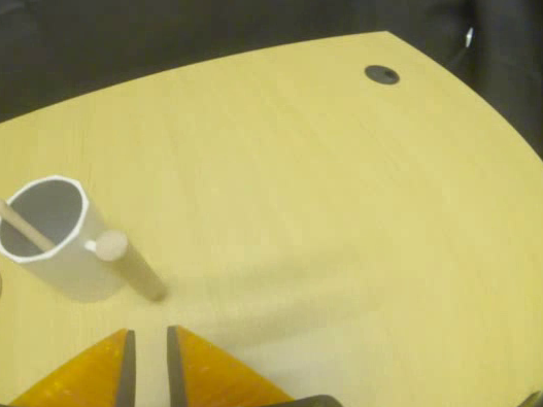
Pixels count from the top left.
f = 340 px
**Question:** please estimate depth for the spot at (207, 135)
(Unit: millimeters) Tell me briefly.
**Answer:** Maybe 392 millimetres.

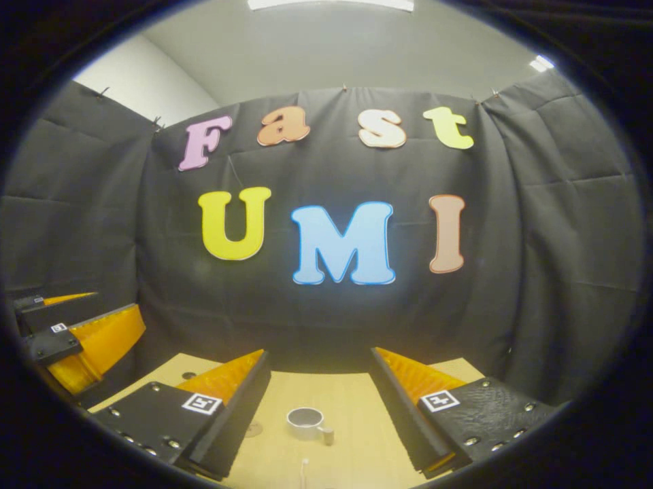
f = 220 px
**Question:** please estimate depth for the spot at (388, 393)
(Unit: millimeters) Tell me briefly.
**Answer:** Maybe 90 millimetres.

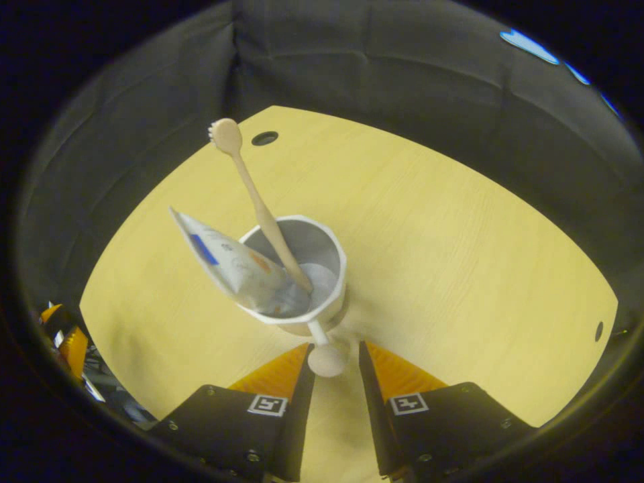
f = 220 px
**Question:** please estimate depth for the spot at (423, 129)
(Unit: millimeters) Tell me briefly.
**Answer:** Maybe 399 millimetres.

